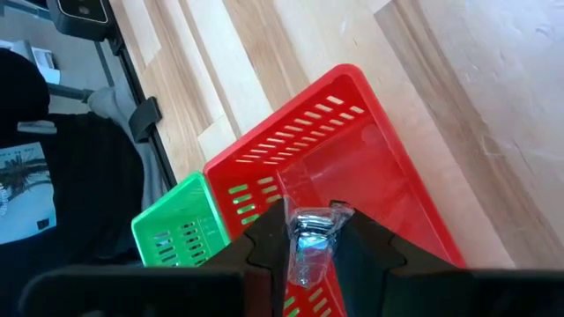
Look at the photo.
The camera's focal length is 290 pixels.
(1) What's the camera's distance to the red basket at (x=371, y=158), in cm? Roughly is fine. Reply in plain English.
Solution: The camera sees the red basket at (x=371, y=158) at a depth of 17 cm.
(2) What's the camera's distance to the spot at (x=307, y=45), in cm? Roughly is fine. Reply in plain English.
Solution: The camera sees the spot at (x=307, y=45) at a depth of 19 cm.
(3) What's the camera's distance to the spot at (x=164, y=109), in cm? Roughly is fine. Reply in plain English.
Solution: The camera sees the spot at (x=164, y=109) at a depth of 29 cm.
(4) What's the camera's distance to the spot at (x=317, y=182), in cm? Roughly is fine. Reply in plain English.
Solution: The camera sees the spot at (x=317, y=182) at a depth of 20 cm.
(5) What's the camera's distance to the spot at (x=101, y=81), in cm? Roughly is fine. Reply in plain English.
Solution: The camera sees the spot at (x=101, y=81) at a depth of 210 cm.
